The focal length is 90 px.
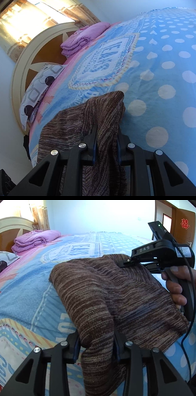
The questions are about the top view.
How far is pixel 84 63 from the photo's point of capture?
1.427ft

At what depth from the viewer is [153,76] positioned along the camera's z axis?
145 mm

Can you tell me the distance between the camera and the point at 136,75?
17.3cm

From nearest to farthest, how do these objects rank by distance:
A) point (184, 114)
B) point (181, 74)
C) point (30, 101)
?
point (184, 114) → point (181, 74) → point (30, 101)

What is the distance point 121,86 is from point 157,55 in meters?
0.120

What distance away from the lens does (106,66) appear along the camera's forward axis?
0.268 meters

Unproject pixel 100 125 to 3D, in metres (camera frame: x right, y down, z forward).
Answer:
(0.003, 0.028, 0.095)

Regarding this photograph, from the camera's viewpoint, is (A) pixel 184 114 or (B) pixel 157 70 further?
(B) pixel 157 70

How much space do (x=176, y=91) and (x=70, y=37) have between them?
1.187m

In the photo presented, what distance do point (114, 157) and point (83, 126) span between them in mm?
58

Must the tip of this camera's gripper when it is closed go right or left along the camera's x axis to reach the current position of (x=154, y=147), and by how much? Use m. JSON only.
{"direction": "right", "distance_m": 0.055}

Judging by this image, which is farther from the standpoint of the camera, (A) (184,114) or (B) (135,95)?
(B) (135,95)

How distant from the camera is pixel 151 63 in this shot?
164 millimetres

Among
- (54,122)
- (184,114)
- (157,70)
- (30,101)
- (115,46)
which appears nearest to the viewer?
(184,114)

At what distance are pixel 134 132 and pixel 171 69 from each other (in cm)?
13.4

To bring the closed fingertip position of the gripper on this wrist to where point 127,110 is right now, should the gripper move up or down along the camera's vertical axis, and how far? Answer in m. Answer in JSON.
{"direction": "up", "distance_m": 0.025}

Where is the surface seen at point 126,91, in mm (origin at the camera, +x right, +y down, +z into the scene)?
(52, -13, 165)

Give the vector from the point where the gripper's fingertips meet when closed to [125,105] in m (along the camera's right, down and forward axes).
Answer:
(0.034, -0.032, 0.024)

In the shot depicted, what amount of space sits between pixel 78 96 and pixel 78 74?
16.1 centimetres

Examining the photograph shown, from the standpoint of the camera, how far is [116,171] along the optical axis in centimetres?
7.0

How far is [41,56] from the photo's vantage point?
83.4 centimetres

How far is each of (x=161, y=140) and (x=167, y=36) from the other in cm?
29.3

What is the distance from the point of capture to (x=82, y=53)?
0.593 meters

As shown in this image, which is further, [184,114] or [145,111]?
[145,111]

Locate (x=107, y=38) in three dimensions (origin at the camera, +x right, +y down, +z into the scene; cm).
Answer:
(4.8, -37.0, 48.5)

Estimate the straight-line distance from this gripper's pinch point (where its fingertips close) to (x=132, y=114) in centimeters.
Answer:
4.5

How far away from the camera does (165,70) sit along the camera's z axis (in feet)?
0.439
